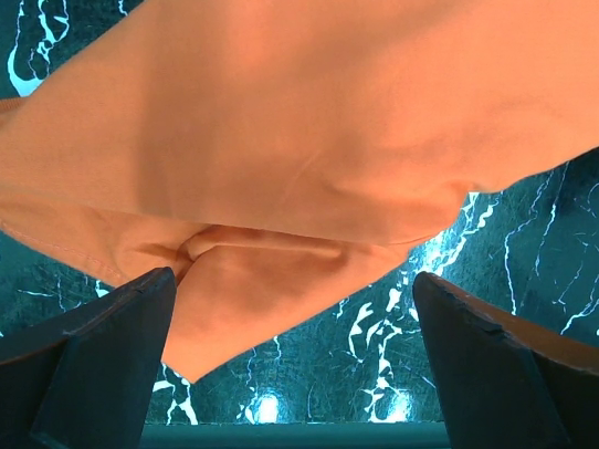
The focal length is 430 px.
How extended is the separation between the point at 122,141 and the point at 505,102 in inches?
6.02

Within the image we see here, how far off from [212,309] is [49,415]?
4.57 inches

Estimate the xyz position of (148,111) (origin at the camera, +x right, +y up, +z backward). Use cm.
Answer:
(-5.5, 4.1, -15.6)

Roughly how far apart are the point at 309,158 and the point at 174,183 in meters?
0.052

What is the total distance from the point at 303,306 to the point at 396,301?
0.081 m

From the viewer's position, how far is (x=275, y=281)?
18.9 centimetres

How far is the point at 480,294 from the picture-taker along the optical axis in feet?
0.843

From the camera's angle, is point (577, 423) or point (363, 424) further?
point (363, 424)

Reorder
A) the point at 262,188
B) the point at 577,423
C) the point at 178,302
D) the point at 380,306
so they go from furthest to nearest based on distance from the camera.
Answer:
the point at 380,306 > the point at 178,302 > the point at 262,188 > the point at 577,423

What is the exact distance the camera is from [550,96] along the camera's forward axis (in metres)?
0.181

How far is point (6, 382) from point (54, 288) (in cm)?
16.8

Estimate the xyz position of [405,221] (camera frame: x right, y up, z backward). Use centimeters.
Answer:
(4.3, 0.1, -17.7)

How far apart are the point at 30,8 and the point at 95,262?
110mm

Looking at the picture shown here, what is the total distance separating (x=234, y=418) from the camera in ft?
0.837

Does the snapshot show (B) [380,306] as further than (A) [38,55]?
Yes

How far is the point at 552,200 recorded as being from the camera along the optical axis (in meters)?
0.246

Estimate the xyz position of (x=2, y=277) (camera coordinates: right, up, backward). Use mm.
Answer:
(-145, -26, -208)

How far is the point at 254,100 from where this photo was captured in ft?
0.524

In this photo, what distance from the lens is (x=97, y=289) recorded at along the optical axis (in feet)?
0.714

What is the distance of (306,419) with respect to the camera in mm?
264

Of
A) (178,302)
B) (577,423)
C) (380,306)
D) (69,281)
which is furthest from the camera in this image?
(380,306)

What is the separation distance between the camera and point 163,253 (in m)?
0.195

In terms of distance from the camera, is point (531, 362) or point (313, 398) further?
point (313, 398)
